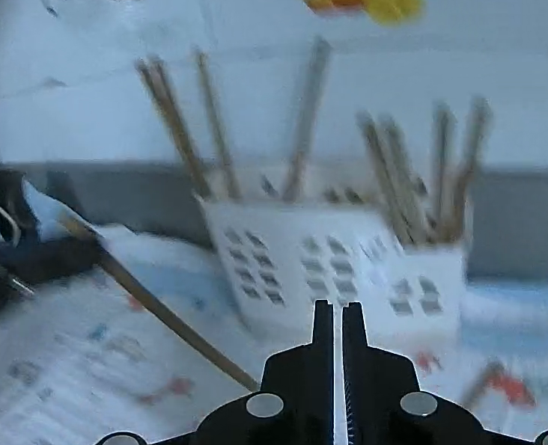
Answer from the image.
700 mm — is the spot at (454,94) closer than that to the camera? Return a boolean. true
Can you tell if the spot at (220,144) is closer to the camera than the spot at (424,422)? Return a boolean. false
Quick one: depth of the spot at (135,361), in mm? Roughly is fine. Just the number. 401
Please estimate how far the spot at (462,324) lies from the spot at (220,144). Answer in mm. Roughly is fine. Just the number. 292
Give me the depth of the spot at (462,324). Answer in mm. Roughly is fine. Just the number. 362
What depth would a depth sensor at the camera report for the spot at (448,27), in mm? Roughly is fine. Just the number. 316
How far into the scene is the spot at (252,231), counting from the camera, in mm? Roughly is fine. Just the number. 331
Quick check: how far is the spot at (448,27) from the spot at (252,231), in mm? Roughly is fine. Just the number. 217
